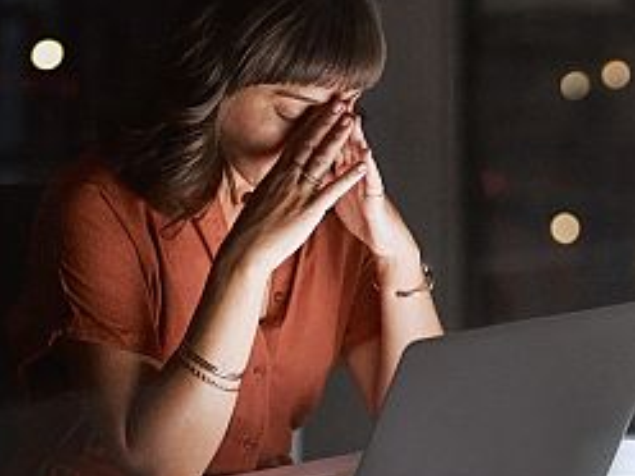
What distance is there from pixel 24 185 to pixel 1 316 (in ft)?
0.51

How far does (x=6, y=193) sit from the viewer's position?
2.49 m

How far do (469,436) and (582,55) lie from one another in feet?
11.2

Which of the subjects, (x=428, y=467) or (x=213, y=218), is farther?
(x=213, y=218)

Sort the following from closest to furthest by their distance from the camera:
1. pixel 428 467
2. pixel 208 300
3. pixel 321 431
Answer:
pixel 428 467 < pixel 208 300 < pixel 321 431

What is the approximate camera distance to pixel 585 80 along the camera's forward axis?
17.0 feet

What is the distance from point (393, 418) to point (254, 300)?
0.42 metres

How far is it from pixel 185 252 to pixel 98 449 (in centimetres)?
23

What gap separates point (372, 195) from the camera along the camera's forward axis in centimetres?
229

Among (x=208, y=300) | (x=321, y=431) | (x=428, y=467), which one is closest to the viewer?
(x=428, y=467)

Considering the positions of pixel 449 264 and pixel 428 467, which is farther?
pixel 449 264

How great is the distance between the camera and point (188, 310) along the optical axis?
2.32 meters

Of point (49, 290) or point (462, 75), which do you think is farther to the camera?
point (462, 75)

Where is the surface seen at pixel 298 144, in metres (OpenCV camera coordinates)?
(-0.02, -0.09, 2.20)

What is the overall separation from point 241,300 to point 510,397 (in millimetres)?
384

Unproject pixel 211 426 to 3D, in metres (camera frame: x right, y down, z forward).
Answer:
(-0.09, 0.17, 2.07)

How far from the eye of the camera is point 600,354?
189cm

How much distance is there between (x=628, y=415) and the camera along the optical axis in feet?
6.45

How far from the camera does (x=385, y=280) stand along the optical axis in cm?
237

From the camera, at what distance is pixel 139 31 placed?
4.46 m

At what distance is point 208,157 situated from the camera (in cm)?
231

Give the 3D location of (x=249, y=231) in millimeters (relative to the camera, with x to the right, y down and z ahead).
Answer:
(-63, -6, 2160)

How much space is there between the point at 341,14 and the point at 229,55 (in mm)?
118
